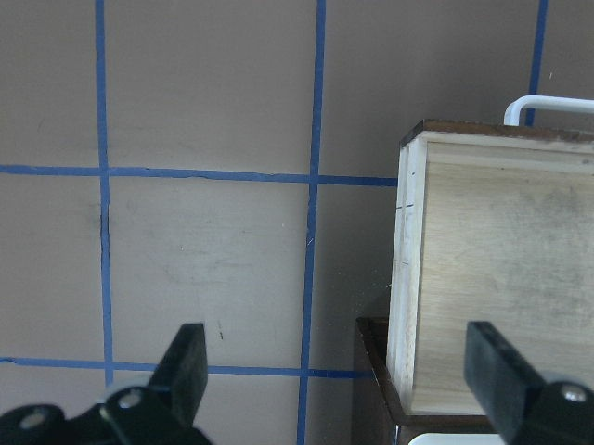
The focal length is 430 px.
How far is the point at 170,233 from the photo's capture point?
506mm

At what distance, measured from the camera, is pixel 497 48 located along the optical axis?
47.7 cm

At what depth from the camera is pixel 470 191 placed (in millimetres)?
402

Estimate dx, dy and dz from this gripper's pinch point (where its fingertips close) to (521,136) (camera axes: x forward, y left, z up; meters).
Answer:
(0.174, -0.155, 0.104)

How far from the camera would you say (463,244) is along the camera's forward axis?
399 millimetres

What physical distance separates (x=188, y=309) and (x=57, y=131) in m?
0.253

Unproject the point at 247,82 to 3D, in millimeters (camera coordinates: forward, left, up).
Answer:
(481, 63, 155)

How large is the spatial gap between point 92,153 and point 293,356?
1.098 feet

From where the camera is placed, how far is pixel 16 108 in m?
0.485

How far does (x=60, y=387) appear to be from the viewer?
0.535 meters

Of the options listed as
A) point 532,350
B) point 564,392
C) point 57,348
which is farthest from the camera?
point 57,348

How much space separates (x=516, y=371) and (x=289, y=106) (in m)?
0.417

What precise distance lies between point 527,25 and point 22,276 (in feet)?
2.116

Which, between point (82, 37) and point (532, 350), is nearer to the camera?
point (532, 350)

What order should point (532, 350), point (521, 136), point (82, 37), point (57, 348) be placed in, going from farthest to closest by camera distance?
point (57, 348)
point (82, 37)
point (532, 350)
point (521, 136)

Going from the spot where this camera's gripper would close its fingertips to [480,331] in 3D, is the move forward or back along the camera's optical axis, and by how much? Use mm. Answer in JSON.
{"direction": "back", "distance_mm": 27}

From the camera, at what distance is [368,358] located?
0.419 meters

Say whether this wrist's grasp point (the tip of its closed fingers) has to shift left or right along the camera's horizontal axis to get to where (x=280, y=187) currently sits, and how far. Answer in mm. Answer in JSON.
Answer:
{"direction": "left", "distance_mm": 39}

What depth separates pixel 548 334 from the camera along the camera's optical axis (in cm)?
39.7

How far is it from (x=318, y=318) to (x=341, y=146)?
0.205 metres

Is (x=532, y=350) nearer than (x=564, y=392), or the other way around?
(x=564, y=392)

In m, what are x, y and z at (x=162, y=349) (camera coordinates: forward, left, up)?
(0.528, 0.172, -0.156)

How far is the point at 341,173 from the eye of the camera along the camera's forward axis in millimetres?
497

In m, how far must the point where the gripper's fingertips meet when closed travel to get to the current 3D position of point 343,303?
0.367

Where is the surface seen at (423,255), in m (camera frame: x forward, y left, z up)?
(0.399, -0.109, -0.031)

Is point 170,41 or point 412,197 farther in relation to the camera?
point 170,41

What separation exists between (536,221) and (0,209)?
1.892 ft
